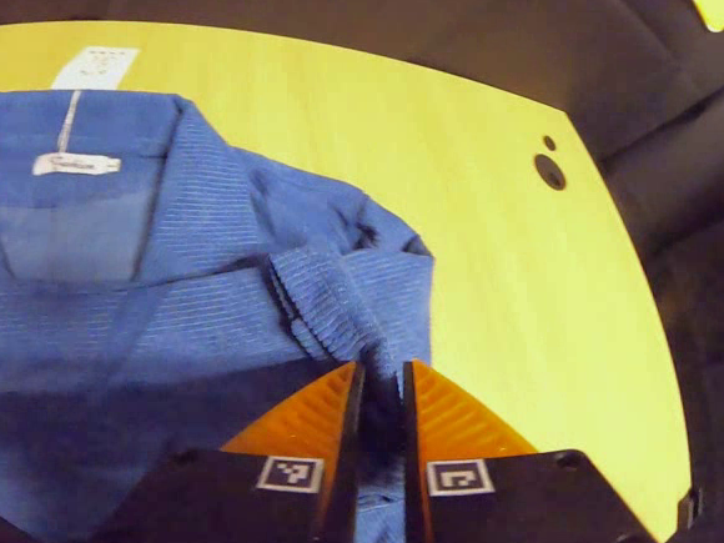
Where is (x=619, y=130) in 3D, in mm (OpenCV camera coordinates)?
(422, -253, 515)

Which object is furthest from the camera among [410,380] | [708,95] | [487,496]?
[708,95]

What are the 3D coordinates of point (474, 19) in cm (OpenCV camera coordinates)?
(10.2, -26.1, 28.7)

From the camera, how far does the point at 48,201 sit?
164 millimetres

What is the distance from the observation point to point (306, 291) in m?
0.180

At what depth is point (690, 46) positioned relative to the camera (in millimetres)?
284

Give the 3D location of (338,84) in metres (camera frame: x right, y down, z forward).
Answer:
(-0.022, -0.182, 0.308)

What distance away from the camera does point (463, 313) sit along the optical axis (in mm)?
285

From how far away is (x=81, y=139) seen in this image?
0.177m

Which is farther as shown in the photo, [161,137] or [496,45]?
[496,45]

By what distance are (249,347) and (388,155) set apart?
210mm

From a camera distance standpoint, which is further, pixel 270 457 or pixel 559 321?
pixel 559 321

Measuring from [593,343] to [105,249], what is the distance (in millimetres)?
395

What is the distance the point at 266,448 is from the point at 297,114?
267 mm

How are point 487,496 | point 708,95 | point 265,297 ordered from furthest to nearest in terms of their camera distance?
point 708,95 > point 265,297 > point 487,496

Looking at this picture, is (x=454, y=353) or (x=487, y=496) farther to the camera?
(x=454, y=353)

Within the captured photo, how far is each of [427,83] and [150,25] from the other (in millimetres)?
276

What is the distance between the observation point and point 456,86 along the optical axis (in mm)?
375

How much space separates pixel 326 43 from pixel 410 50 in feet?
0.278

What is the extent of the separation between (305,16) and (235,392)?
32.3cm

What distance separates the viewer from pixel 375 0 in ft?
0.851

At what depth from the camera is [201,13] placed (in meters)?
0.242

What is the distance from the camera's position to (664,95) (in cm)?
40.4
